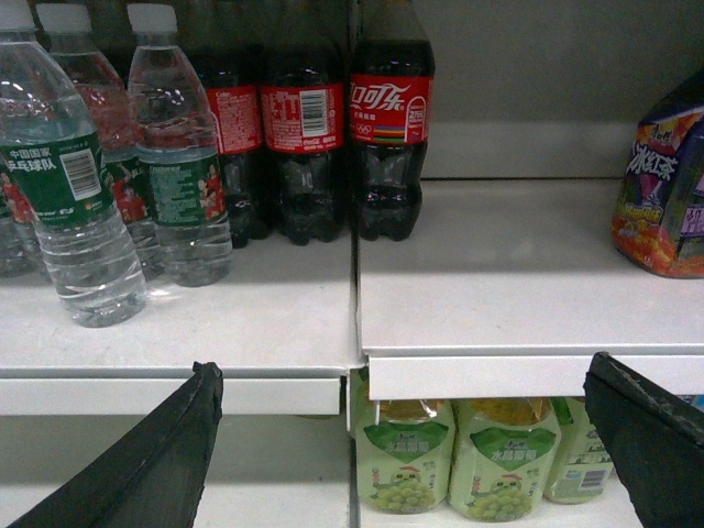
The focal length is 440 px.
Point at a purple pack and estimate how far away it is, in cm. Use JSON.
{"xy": [666, 187], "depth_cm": 37.1}
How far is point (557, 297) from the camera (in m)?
0.375
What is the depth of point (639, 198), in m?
0.396
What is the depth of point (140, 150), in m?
0.341
